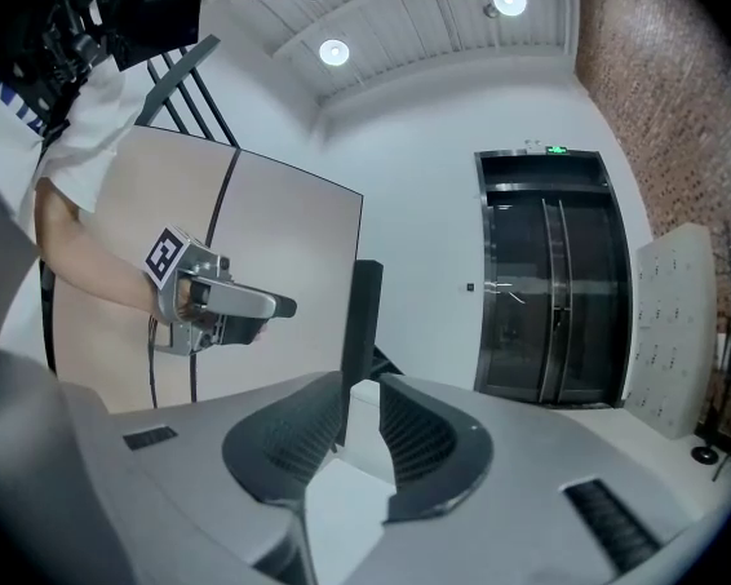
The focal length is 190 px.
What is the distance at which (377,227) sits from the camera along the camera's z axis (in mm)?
2820

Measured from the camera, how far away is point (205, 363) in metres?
0.808

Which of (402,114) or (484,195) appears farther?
(402,114)

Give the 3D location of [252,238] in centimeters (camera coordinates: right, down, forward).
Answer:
(-60.9, -28.7, 93.4)

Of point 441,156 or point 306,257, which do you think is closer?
point 306,257

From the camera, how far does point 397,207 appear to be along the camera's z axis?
2.704 m

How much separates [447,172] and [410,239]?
3.762ft

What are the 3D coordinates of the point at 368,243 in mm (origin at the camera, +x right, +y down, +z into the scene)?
(49, -737, 2864)

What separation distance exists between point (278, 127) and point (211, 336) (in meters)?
4.222

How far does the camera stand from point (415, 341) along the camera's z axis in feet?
7.934

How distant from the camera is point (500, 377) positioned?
1998 millimetres

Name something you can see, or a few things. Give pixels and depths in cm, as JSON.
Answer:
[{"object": "tank", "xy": [362, 417], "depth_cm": 61.0}]

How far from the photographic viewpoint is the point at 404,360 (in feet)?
8.032

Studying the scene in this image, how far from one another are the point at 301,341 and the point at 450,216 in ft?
7.614

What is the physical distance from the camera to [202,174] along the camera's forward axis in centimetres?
73.3

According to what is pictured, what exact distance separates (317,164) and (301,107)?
4.559ft

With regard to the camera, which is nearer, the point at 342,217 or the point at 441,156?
the point at 342,217

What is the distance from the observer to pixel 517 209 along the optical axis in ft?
6.658
